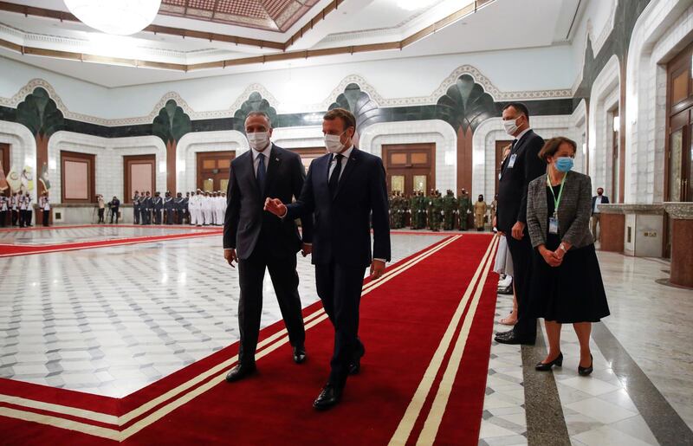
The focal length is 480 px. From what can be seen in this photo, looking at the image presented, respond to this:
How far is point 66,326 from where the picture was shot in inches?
138

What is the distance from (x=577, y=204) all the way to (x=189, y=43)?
15596 millimetres

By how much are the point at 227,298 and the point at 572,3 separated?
11.8 meters

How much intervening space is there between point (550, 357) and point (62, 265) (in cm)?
660

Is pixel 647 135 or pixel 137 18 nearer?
pixel 647 135

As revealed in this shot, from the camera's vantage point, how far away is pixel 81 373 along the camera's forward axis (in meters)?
2.55

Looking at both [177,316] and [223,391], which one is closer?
[223,391]

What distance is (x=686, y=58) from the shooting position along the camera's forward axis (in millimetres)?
6434

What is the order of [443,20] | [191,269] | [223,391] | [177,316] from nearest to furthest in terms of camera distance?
[223,391] → [177,316] → [191,269] → [443,20]

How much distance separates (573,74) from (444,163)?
186 inches

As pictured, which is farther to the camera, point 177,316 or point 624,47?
point 624,47

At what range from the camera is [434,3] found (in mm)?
13117

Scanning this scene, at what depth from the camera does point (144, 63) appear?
56.2ft

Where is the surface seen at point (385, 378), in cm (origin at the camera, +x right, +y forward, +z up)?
(20, 243, -79)

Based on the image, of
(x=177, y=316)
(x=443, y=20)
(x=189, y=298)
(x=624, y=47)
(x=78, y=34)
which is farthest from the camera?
(x=78, y=34)

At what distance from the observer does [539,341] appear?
3137mm

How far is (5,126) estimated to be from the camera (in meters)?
16.5

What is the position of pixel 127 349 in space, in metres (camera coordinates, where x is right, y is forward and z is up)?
(-1.36, 2.97, -0.79)

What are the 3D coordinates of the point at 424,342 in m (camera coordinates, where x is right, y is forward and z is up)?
(0.50, 3.04, -0.76)

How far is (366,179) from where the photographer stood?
7.39ft

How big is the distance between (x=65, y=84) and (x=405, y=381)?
20526 millimetres

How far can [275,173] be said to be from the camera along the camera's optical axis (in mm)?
2549

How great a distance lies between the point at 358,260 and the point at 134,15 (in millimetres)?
10290
